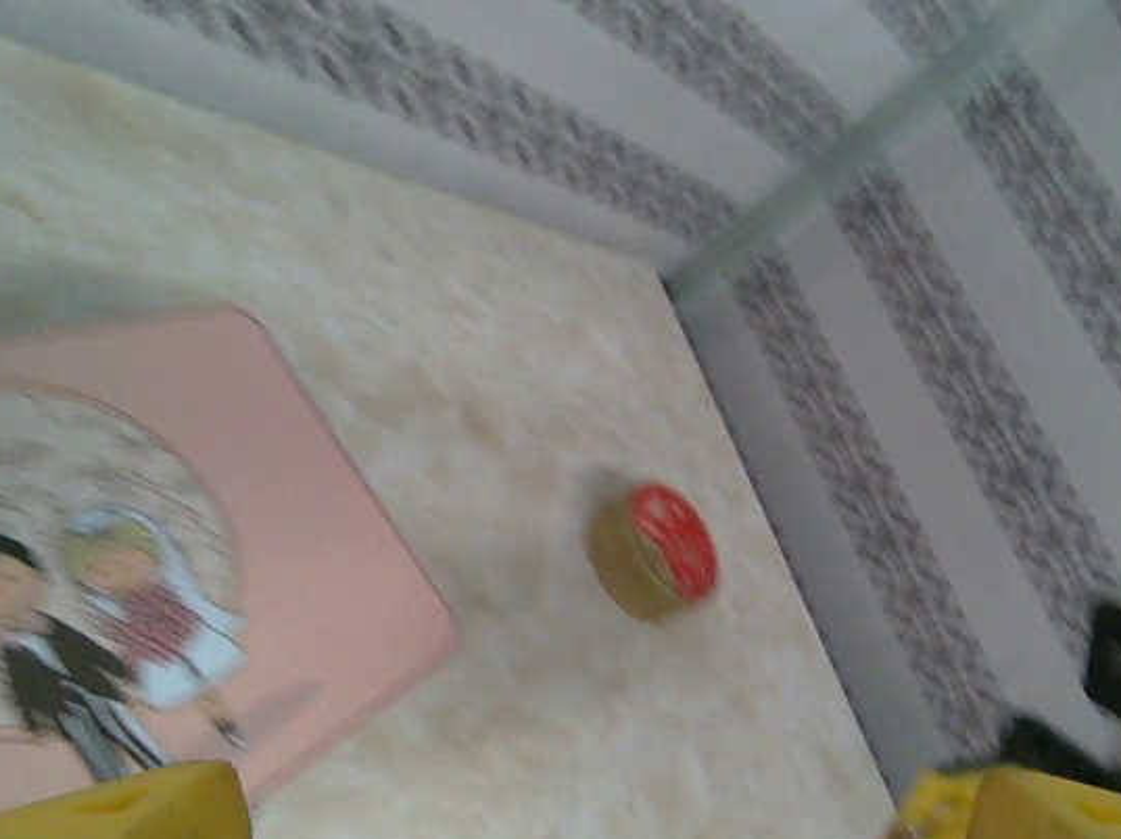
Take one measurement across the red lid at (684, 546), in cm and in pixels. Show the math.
Physical size ≈ 8.8 cm
Endpoints: (645, 486), (711, 588)
Size in the image = √((711 - 645)² + (588 - 486)²) = 121 px
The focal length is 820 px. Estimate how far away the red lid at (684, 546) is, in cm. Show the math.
Depth = focal length × physical size / size in the image = 820 × 8.8 / 121 = 59.6 cm
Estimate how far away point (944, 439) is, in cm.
76.3
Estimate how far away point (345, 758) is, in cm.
38.3
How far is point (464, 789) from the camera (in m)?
0.421
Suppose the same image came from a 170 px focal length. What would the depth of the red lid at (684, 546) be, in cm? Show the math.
Depth = focal length × physical size / size in the image = 170 × 8.8 / 121 = 12.4 cm
